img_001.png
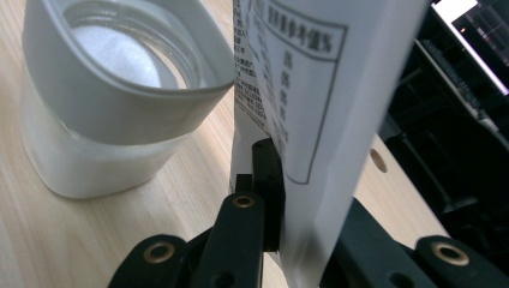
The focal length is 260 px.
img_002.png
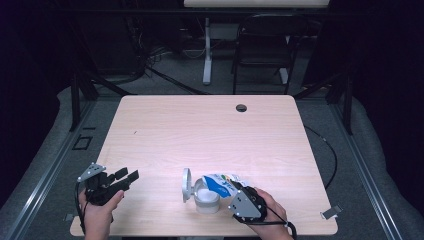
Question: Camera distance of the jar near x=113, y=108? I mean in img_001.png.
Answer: Around 0.090 m.

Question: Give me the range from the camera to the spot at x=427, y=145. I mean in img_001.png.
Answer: About 1.322 m from the camera.

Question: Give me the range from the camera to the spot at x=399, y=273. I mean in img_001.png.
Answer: That's 0.050 m.

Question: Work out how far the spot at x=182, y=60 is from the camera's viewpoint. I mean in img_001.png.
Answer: Looks like 0.144 m.

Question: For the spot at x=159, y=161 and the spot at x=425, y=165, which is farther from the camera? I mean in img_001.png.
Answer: My answer is the spot at x=425, y=165.

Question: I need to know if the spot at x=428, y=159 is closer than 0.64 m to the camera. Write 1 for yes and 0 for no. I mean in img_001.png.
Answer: 0

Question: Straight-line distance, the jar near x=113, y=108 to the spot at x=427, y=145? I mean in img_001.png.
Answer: It comes to 1.547 m.

